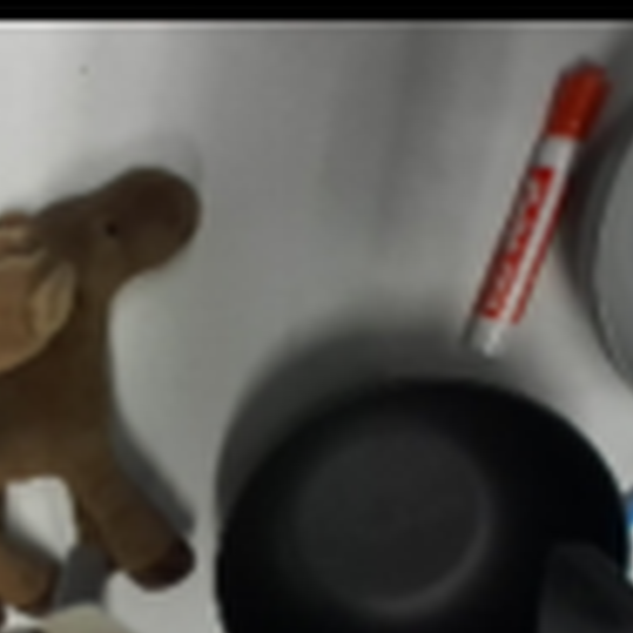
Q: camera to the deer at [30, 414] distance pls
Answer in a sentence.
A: It's 33 centimetres away.
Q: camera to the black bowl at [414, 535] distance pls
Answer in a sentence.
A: It's 41 centimetres away.
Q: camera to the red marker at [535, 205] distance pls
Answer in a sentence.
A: It's 38 centimetres away.
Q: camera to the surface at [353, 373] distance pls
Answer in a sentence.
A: It's 40 centimetres away.
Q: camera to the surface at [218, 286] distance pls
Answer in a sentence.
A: It's 38 centimetres away.
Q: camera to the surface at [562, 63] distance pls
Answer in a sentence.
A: It's 39 centimetres away.
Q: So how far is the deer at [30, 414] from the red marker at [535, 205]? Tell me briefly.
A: Roughly 23 centimetres.
